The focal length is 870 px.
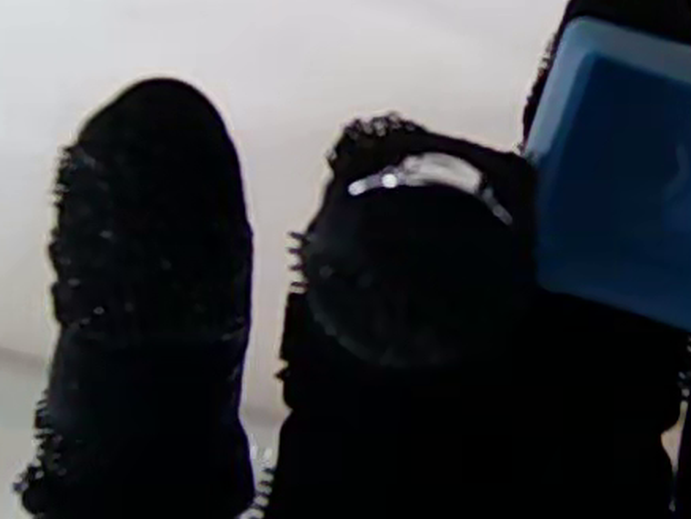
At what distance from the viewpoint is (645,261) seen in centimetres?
9.7

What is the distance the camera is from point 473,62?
2.040 feet

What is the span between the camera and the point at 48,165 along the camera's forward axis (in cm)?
63.7

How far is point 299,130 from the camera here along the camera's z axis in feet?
2.10

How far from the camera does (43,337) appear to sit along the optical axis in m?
0.70

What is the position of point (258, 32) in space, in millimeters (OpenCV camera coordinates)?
(-56, -155, 603)

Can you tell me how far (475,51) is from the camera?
2.029ft

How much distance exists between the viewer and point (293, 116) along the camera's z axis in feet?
2.08

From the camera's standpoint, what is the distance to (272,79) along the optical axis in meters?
0.62

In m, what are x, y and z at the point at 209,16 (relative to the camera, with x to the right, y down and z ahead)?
(-0.087, -0.163, 0.596)

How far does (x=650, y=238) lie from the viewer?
96 mm
